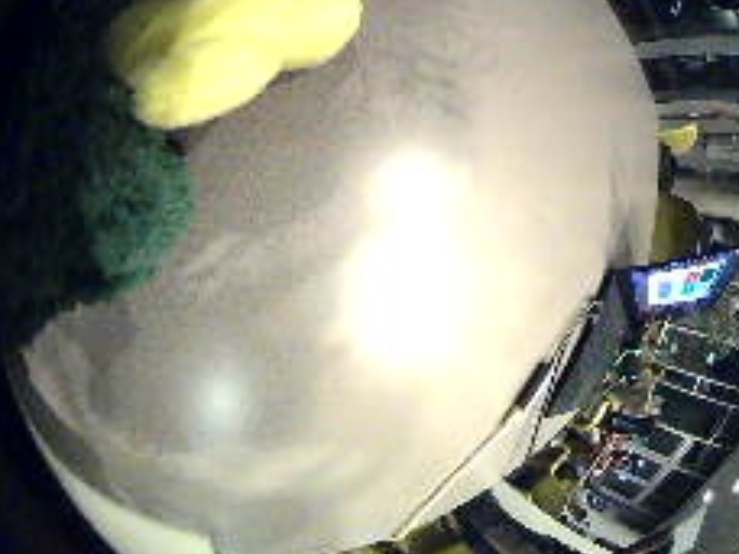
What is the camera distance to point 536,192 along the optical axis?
6.18 inches

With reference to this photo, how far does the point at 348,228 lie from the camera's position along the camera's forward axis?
0.12 m

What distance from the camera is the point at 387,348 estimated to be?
0.14 metres

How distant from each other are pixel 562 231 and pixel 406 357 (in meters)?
0.19

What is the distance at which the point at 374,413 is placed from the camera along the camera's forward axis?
15.5cm

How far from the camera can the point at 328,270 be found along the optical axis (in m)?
0.12

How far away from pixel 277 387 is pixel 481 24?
25.9cm

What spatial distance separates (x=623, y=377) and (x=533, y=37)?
2.652 feet

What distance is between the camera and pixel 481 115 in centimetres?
12.1

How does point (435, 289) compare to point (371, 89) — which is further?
point (435, 289)

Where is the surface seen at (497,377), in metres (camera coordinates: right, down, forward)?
(0.113, 0.098, 0.202)

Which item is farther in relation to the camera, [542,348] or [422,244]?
[542,348]

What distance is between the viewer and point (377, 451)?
169 mm

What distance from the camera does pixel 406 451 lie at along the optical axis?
0.18 metres

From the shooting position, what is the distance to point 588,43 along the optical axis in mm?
131

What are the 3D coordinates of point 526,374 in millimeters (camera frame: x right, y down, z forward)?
(165, 115, 227)

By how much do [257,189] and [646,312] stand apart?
0.69 meters

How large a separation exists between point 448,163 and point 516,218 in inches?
2.99

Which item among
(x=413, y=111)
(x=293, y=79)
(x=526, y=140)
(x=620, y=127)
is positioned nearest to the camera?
(x=293, y=79)

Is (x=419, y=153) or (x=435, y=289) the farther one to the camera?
(x=435, y=289)

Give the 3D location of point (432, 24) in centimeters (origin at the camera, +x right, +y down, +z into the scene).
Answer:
(2.8, -14.5, 9.1)

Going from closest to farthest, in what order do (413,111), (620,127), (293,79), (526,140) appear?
1. (293,79)
2. (413,111)
3. (526,140)
4. (620,127)

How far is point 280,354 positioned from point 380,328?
0.06 metres
